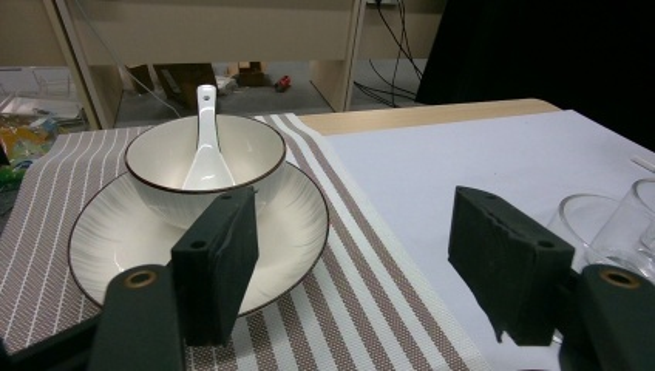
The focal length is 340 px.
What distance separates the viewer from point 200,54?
1.459 m

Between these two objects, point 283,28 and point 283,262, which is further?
point 283,28

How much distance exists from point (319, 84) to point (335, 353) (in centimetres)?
206.7

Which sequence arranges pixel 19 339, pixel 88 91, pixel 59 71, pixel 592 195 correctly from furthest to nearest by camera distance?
pixel 59 71
pixel 88 91
pixel 592 195
pixel 19 339

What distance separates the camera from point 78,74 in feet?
4.357

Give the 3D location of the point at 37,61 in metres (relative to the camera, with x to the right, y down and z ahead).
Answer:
(-1.096, -0.475, 1.262)

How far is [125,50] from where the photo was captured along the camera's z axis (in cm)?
134.8

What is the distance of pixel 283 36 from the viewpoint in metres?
1.535

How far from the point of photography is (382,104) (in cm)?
207.5

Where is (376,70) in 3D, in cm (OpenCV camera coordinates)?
(36.5, -85.0, 245.9)

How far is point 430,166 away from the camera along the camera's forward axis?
0.392 m

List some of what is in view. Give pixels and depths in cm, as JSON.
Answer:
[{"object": "white bowl", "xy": [255, 166], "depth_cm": 29.4}, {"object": "plate", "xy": [297, 224], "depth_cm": 28.0}, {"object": "spoon", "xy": [206, 147], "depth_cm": 27.9}]

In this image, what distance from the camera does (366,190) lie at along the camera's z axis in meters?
0.344

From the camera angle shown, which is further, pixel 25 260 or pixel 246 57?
pixel 246 57

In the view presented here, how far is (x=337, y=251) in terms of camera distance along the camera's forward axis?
278 mm

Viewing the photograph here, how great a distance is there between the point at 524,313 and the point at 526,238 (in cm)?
1.6

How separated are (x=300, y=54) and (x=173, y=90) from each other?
708mm

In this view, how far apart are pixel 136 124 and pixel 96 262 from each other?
64.52 inches
